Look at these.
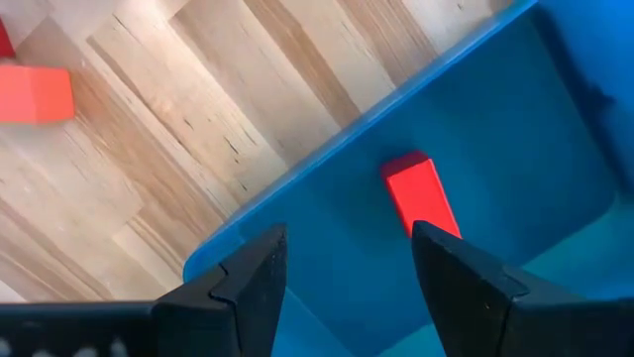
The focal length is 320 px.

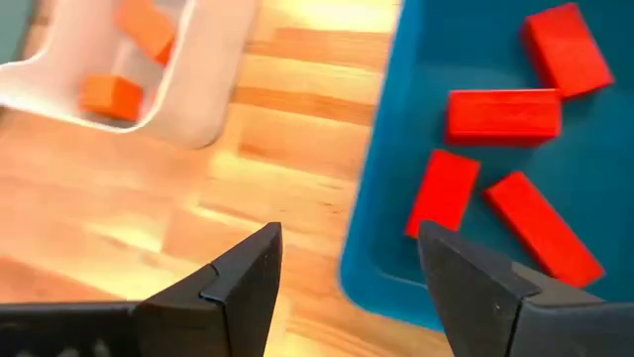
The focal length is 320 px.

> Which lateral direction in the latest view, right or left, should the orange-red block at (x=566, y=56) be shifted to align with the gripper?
left
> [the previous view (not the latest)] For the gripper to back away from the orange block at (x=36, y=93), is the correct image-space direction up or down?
down
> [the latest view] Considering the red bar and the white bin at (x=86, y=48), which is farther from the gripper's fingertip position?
white bin
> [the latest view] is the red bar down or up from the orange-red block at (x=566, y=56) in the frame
down
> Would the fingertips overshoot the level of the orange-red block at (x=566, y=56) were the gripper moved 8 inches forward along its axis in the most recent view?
Yes
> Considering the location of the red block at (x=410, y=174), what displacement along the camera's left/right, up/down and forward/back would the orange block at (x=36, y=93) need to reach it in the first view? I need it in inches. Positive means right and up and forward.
[8, -2, 1]
